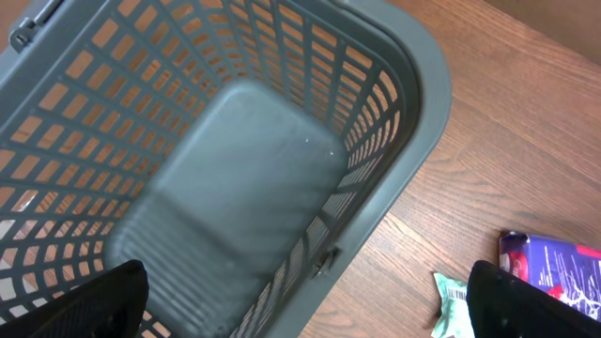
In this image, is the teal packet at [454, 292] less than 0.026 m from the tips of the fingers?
No
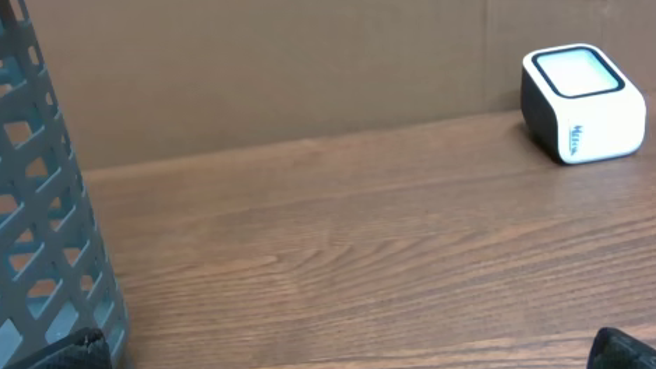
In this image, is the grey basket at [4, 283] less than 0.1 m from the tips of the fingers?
No
